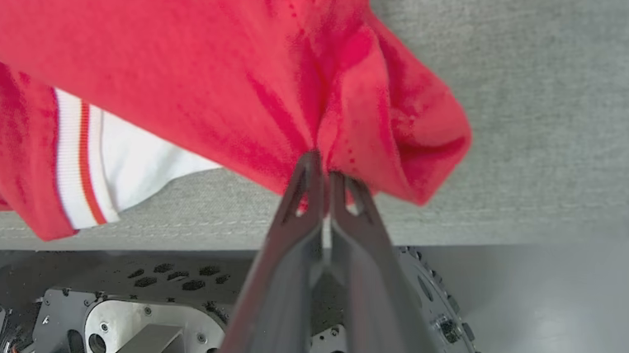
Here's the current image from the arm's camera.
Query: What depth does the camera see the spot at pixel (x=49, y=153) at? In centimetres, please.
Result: 14.2 cm
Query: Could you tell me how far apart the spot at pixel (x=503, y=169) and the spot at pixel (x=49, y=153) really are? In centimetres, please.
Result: 15.2 cm
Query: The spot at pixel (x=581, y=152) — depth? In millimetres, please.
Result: 113 mm
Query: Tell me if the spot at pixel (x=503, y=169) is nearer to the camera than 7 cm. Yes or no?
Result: no
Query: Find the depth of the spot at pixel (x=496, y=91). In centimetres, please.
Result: 11.2 cm
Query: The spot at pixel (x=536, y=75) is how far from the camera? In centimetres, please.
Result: 10.8 cm
